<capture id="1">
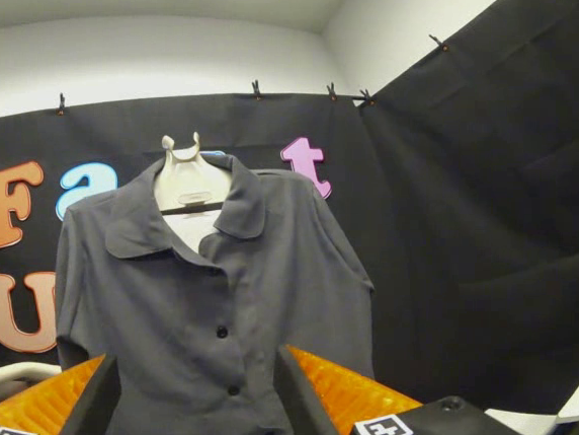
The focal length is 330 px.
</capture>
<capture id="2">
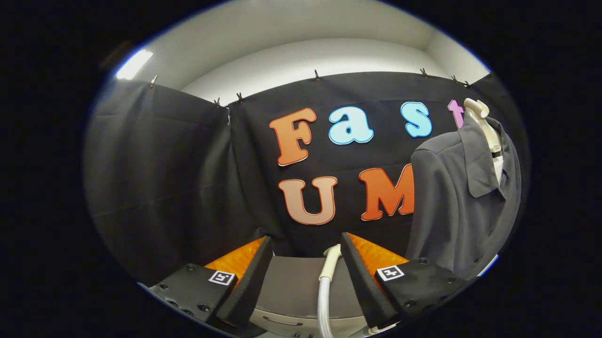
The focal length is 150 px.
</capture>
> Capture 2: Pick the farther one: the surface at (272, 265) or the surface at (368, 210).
The surface at (368, 210).
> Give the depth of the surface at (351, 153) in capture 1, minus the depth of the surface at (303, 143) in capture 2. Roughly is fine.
0.55 m.
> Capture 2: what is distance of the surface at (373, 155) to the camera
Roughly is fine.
Roughly 0.76 m.
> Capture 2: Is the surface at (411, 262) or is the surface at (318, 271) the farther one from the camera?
The surface at (318, 271).
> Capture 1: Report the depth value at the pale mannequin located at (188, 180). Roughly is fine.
Roughly 0.49 m.
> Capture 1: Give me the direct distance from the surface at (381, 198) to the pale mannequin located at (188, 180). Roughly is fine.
Roughly 1.08 m.
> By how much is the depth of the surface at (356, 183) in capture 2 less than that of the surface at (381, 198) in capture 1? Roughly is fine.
0.62 m.
